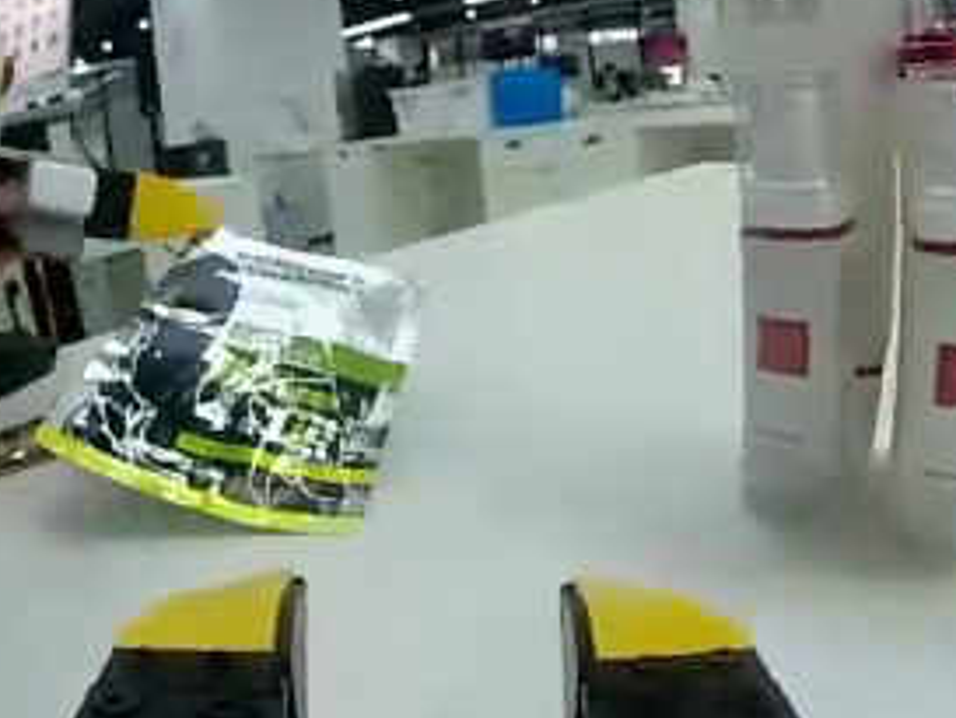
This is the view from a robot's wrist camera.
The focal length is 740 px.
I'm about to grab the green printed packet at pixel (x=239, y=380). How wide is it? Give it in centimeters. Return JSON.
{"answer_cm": 10.7}
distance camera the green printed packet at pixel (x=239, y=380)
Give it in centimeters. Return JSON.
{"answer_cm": 24.9}
